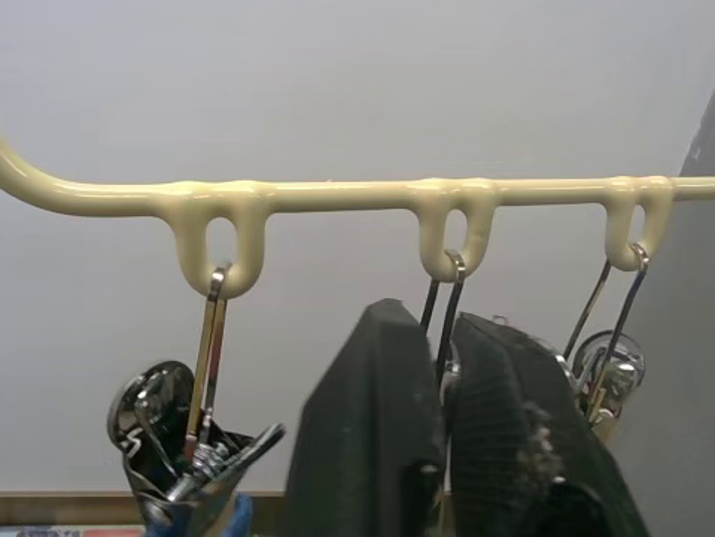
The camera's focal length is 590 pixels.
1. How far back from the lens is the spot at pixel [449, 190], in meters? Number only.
0.143
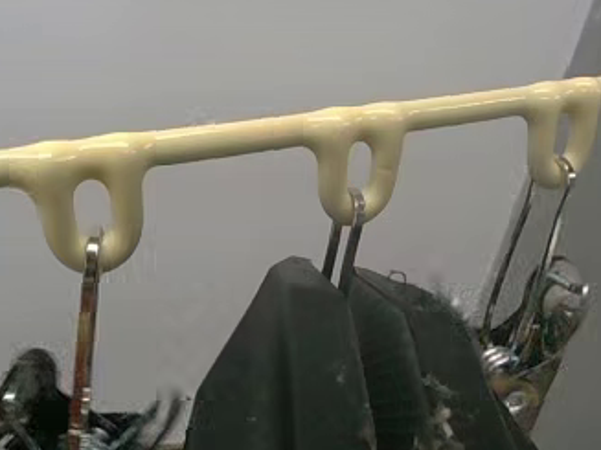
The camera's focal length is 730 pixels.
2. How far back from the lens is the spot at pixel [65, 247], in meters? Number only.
0.109
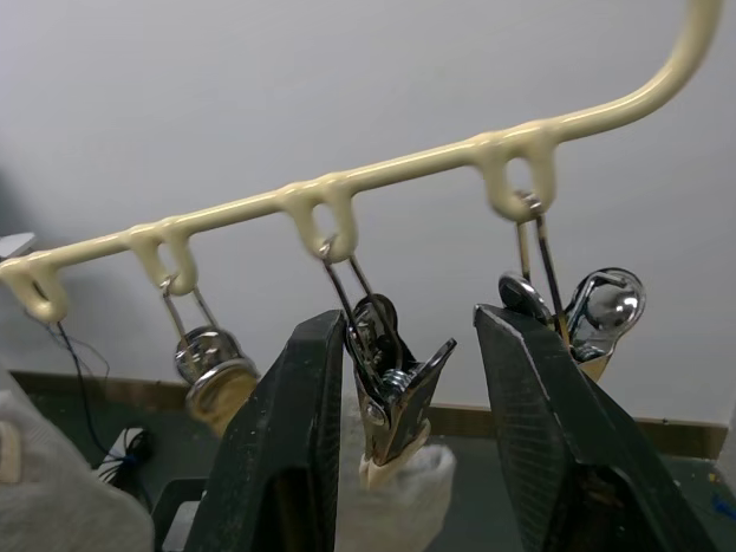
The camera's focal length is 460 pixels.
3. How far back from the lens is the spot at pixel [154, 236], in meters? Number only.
0.156
